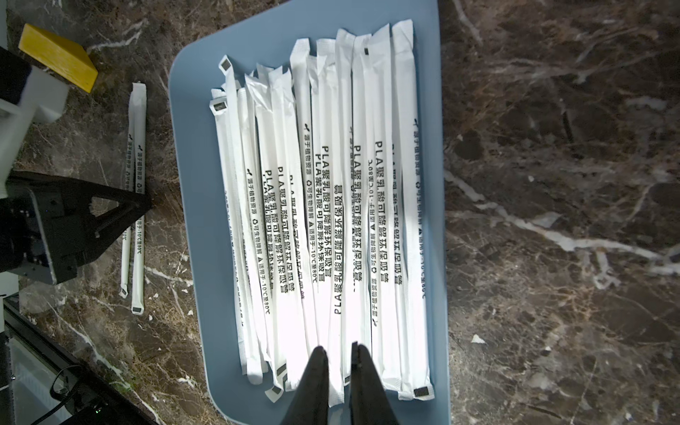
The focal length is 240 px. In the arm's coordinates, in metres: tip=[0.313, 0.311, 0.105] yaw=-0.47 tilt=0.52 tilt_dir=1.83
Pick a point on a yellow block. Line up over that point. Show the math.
Yellow block: at (56, 56)
Where the gripper would land: (379, 284)
Error right in the image ≈ -0.340 m
Error up in the image ≈ 0.196 m
Image right, in the arm's axes = (cos(yaw), sin(yaw)) = (cos(-0.47), sin(-0.47)) = (0.892, -0.453)
Image up, in the arm's axes = (-sin(yaw), cos(yaw)) = (0.453, 0.892)
Move = error right × image right + error up × image up = -0.340 × (0.892, -0.453) + 0.196 × (0.453, 0.892) = (-0.214, 0.329) m
Goal = tip + move = (0.313, 0.311) + (-0.214, 0.329) = (0.099, 0.640) m
Length of the move = √((-0.214)² + 0.329²) = 0.392 m
Lined up before moving (within 0.02 m)? 0.392 ≥ 0.02, so no
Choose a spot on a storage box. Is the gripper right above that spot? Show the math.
Storage box: at (192, 183)
Where the gripper would land: (379, 284)
Error right in the image ≈ -0.143 m
Error up in the image ≈ 0.068 m
Image right, in the arm's axes = (cos(yaw), sin(yaw)) = (cos(-0.47), sin(-0.47)) = (0.892, -0.453)
Image up, in the arm's axes = (-sin(yaw), cos(yaw)) = (0.453, 0.892)
Move = error right × image right + error up × image up = -0.143 × (0.892, -0.453) + 0.068 × (0.453, 0.892) = (-0.097, 0.125) m
Goal = tip + move = (0.313, 0.311) + (-0.097, 0.125) = (0.216, 0.436) m
Length of the move = √((-0.097)² + 0.125²) = 0.158 m
Lined up (within 0.02 m)? 0.158 ≥ 0.02, so no
